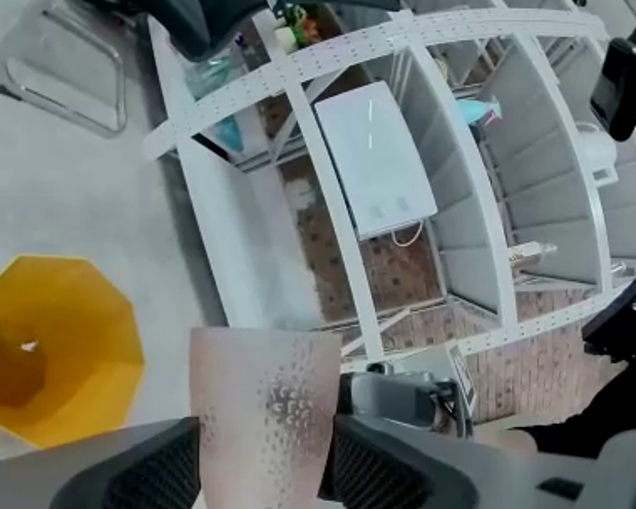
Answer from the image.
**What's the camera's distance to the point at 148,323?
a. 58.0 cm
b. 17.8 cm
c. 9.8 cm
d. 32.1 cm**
a

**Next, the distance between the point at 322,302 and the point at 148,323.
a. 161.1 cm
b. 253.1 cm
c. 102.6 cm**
c

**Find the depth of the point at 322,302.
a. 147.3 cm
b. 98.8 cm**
a

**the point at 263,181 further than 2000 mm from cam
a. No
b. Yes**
a

